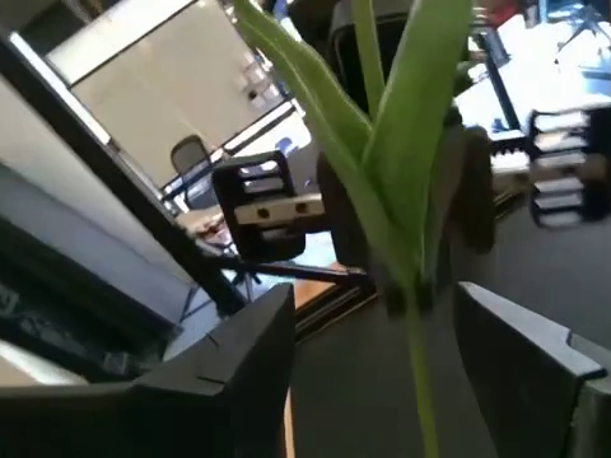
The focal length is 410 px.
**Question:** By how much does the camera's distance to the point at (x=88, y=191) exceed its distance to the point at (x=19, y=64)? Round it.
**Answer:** 2.8 metres

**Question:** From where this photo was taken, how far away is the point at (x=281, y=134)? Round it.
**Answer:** 3.4 metres

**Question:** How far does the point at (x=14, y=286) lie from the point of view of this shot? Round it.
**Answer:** 2.9 metres

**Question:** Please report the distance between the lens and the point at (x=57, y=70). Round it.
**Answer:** 3.3 metres

